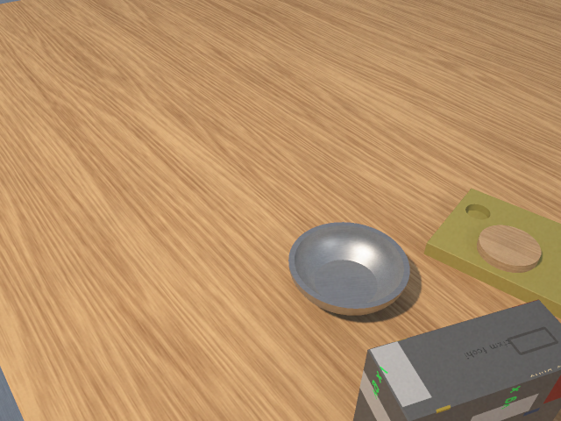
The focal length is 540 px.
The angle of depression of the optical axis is 40°.
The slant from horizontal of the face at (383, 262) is 44°.
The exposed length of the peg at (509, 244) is 0.007 m.
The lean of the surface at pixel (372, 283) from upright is 90°.
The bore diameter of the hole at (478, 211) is 0.019 m.
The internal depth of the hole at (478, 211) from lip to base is 0.007 m.
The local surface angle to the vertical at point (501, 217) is 90°.
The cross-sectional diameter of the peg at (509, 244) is 0.044 m.
